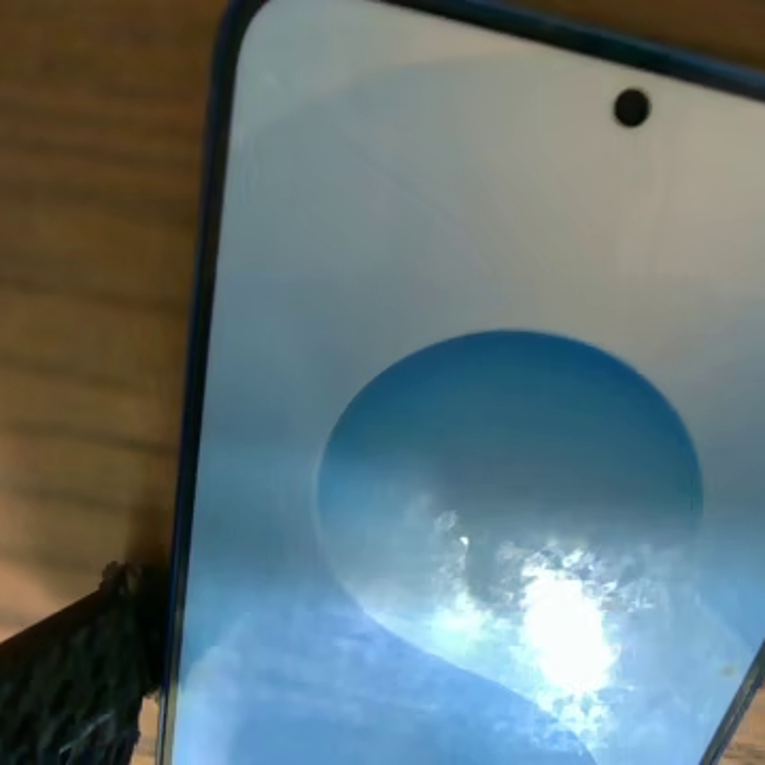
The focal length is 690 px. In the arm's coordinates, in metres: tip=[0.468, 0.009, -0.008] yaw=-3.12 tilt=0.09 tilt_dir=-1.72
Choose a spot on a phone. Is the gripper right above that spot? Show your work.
Phone: at (589, 262)
Where the gripper would land: (464, 627)
Error right in the image ≈ 0.012 m
Error up in the image ≈ 0.052 m
Image right, in the arm's axes = (cos(yaw), sin(yaw)) = (cos(-3.12), sin(-3.12)) = (-1.000, -0.022)
Image up, in the arm's axes = (-sin(yaw), cos(yaw)) = (0.022, -1.000)
Move = error right × image right + error up × image up = 0.012 × (-1.000, -0.022) + 0.052 × (0.022, -1.000) = (-0.011, -0.052) m
Goal = tip + move = (0.468, 0.009) + (-0.011, -0.052) = (0.457, -0.043) m
Length of the move = √((-0.011)² + (-0.052)²) = 0.053 m
Lined up (within 0.02 m)? 0.053 ≥ 0.02, so no
